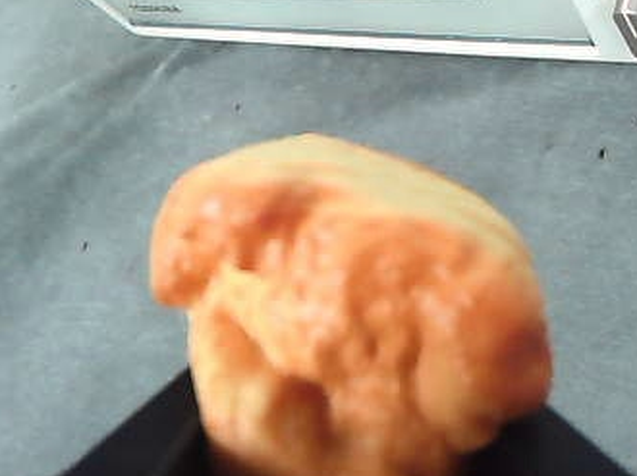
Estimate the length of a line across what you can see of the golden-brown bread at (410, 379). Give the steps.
True size ≈ 3.7 cm
Edges: (193, 379), (551, 379)
Size in the image = 551 − 193 = 358 px
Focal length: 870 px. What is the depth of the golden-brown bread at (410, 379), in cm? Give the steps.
Depth = focal length × true size ÷ size in the image = 870 × 3.7 ÷ 358 = 9.0 cm
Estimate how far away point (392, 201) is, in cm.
9.5
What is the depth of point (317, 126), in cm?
46.7
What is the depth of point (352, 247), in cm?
8.7
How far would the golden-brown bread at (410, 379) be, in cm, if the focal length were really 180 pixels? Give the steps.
Depth = focal length × true size ÷ size in the image = 180 × 3.7 ÷ 358 = 1.9 cm
